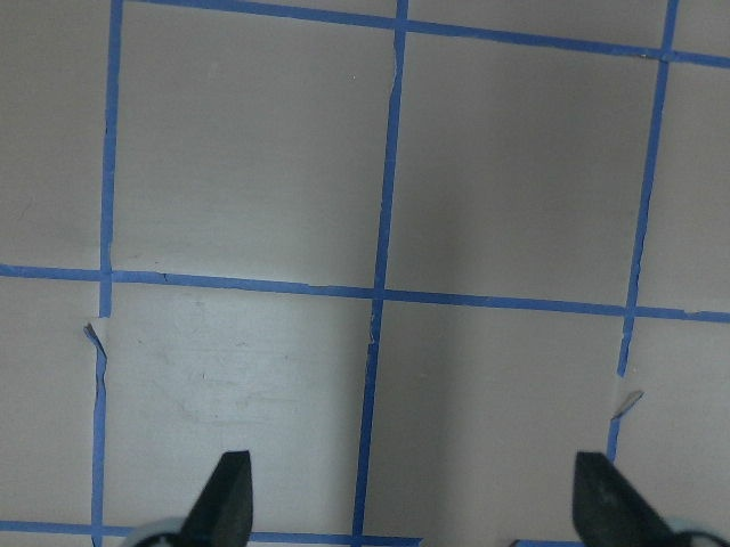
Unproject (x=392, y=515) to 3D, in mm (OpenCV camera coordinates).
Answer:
(24, 232, 511)

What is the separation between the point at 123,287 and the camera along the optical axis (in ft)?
1.55

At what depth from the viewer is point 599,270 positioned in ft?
1.64

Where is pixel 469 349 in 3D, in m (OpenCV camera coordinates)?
(0.096, 0.070, 0.499)

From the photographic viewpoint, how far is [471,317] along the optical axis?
1.628 ft

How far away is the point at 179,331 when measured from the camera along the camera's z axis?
1.570 feet

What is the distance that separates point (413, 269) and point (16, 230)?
35.1 centimetres

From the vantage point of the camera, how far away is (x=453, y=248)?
1.603ft

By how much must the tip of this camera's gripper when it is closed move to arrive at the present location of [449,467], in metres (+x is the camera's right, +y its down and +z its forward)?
(0.066, 0.128, 0.350)

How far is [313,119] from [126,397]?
0.30 m

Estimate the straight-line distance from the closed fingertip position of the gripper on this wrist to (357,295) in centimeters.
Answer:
33.0

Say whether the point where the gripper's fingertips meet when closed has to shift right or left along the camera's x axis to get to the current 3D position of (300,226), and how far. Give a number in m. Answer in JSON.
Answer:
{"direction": "left", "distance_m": 0.073}

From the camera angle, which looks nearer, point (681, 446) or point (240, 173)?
point (240, 173)

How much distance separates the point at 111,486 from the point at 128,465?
0.03 meters

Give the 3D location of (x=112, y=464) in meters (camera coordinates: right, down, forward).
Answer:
(-0.236, 0.174, 0.487)

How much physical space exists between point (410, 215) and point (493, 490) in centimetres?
27.9

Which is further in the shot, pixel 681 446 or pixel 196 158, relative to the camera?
pixel 681 446

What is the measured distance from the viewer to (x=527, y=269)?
495mm

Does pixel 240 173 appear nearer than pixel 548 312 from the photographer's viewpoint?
Yes

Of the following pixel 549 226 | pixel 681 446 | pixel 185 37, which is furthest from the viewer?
pixel 681 446

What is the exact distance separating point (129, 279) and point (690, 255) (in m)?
0.52

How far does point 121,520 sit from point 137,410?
0.352 ft

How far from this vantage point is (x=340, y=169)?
474 millimetres

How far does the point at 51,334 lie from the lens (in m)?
0.47

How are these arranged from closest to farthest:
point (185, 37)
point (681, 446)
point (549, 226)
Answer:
point (185, 37) < point (549, 226) < point (681, 446)

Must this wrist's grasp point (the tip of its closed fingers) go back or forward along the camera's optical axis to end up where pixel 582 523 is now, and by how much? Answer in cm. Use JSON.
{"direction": "back", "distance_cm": 2.0}

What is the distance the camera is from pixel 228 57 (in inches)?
18.03
